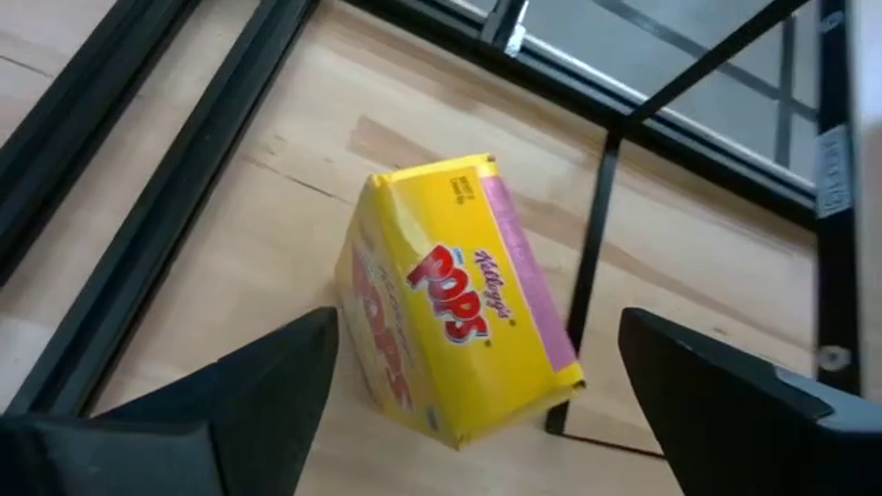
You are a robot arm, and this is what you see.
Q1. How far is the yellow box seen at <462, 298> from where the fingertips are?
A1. roughly 0.9 cm

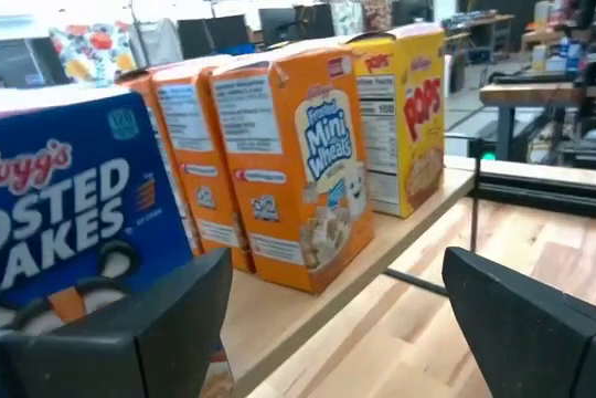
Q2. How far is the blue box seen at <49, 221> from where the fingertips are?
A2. roughly 8.3 cm

